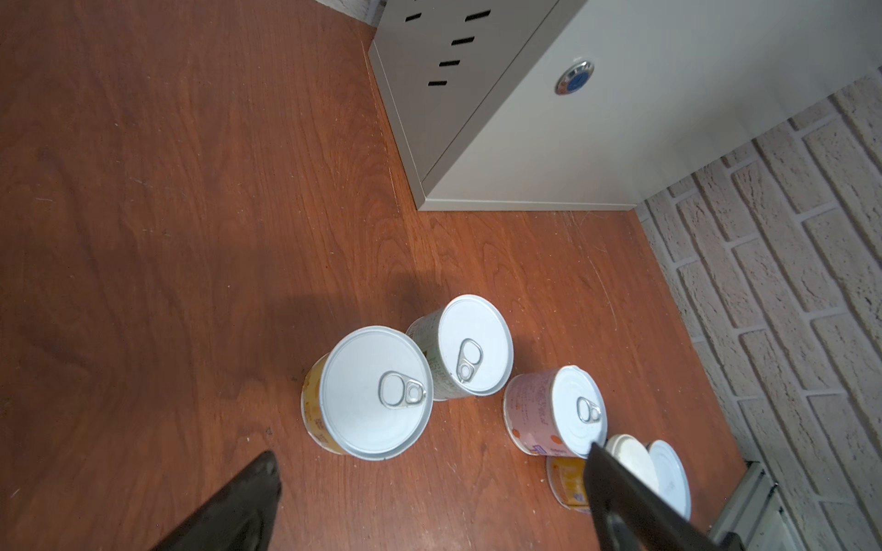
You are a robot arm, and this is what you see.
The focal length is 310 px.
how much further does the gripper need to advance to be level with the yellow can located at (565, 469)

Looks like 13.1 centimeters.

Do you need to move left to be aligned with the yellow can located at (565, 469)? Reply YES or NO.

NO

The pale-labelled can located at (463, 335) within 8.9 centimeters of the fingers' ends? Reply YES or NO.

NO

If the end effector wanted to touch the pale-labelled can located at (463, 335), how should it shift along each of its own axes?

Move 2.7 centimeters right, 5.4 centimeters down and 14.1 centimeters forward.

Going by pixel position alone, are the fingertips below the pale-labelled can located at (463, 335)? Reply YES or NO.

YES.

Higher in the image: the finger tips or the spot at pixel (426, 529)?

In the image, the finger tips appear higher than the spot at pixel (426, 529).

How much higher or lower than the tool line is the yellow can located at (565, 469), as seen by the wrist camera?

Target offset 19.3 centimeters down.

